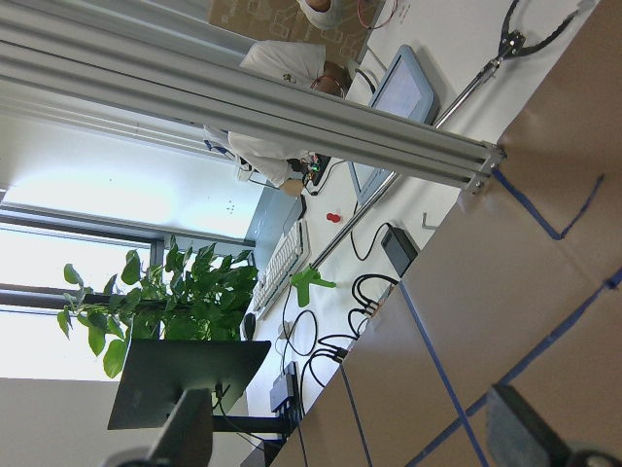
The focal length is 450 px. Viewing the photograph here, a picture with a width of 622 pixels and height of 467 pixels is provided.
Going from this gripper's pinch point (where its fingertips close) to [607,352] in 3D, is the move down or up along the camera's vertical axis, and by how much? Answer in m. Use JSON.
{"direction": "down", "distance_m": 0.055}

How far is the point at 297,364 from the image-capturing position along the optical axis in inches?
48.59

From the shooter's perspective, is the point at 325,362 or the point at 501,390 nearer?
the point at 501,390

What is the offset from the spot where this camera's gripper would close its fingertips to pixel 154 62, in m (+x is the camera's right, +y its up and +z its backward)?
(-0.159, 0.216, -0.258)

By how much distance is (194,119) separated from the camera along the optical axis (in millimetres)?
460

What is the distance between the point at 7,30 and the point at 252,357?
0.87m

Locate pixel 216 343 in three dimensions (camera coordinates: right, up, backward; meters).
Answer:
(-0.219, -0.250, -1.023)

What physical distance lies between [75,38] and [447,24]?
0.70 metres

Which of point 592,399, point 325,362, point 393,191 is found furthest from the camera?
point 325,362

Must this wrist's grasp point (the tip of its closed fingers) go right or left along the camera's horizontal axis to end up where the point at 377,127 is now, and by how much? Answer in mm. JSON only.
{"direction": "right", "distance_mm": 61}

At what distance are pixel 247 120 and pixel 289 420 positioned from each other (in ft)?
3.12

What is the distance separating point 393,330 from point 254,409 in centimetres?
91.3

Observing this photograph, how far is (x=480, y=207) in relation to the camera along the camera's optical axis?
1.983 feet

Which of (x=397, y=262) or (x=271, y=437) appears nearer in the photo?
(x=397, y=262)

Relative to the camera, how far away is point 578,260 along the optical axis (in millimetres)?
466

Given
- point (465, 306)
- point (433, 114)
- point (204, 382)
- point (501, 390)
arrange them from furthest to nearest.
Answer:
point (204, 382), point (433, 114), point (465, 306), point (501, 390)

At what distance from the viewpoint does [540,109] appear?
53.8cm

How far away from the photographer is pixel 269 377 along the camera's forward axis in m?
1.41

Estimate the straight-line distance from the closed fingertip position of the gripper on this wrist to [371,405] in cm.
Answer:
65.8

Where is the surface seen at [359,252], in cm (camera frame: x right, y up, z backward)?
(10.5, -4.3, -102.7)

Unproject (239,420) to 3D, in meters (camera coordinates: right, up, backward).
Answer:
(-0.192, -0.488, -1.179)

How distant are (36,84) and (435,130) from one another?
421 millimetres

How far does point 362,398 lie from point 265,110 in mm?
553

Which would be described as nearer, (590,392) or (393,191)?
(590,392)

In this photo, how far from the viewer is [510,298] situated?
0.54 m

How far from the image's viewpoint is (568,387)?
45.5 cm

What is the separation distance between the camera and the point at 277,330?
4.673ft
